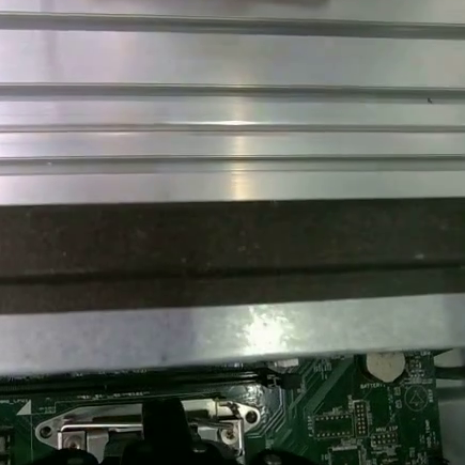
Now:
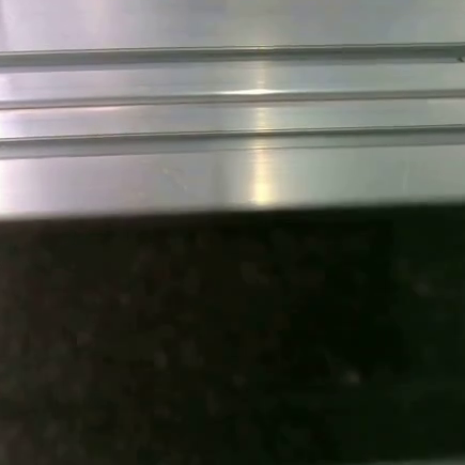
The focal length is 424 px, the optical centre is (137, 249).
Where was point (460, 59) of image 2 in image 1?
[429, 100]
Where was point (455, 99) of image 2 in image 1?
[427, 134]
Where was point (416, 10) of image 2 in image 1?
[394, 60]
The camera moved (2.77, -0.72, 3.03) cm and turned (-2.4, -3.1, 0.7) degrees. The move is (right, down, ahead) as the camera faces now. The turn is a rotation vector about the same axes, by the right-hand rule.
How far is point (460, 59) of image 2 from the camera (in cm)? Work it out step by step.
Same point in image 1: (429, 100)
Lens distortion: too large to triangulate
Estimated depth ≈ 20.4 cm
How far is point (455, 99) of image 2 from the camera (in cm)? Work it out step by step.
Same point in image 1: (427, 134)
Lens distortion: too large to triangulate
Estimated depth ≈ 20.4 cm
